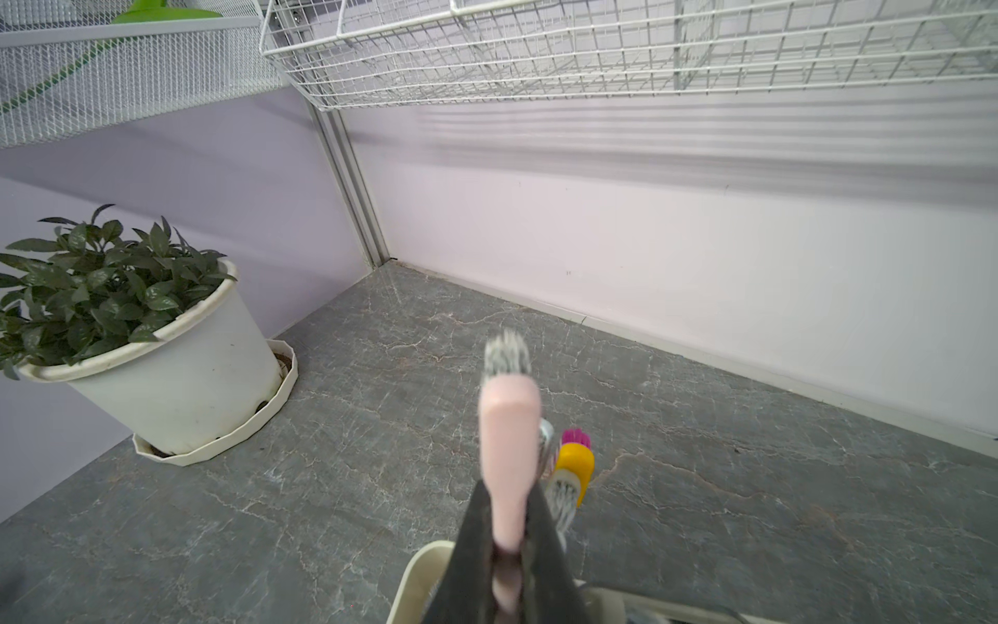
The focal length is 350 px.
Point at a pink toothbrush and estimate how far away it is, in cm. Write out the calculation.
Position in the image: (511, 395)
Endpoints: (482, 475), (536, 475)
Size in pixels = 536 − 482 = 54 px
Physical size ≈ 1.0 cm
Distance = focal length × physical size / size in pixels = 350 × 1.0 / 54 = 6.5 cm
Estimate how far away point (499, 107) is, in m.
0.388
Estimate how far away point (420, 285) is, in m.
0.568
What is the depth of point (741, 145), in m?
0.282
